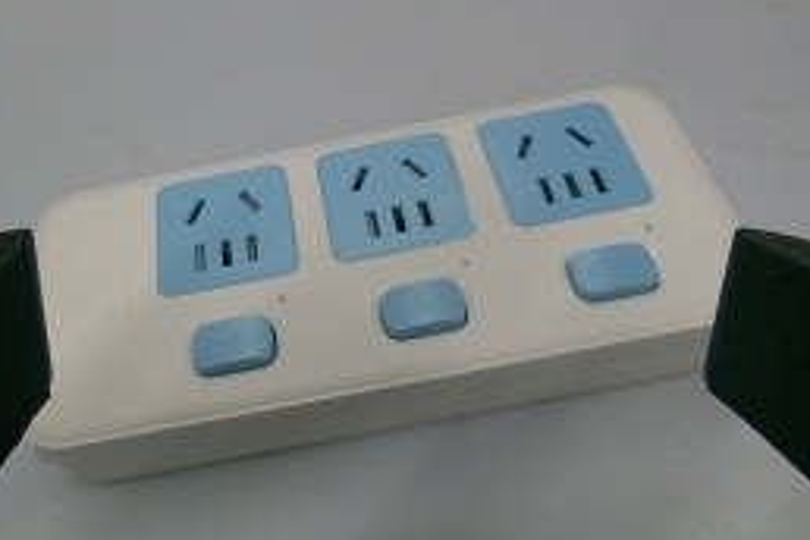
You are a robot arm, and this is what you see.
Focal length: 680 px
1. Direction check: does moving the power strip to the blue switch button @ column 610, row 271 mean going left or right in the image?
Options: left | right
right
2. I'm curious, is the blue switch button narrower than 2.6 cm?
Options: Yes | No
Yes
